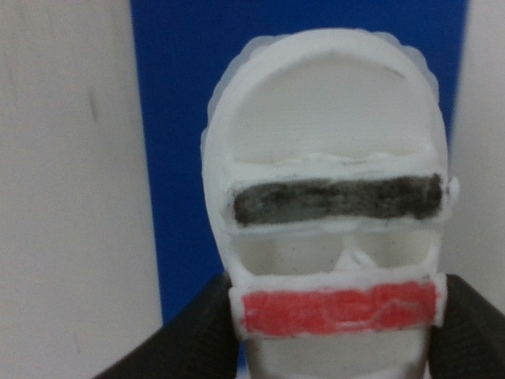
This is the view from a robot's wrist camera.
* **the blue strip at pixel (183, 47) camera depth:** 0.14 m
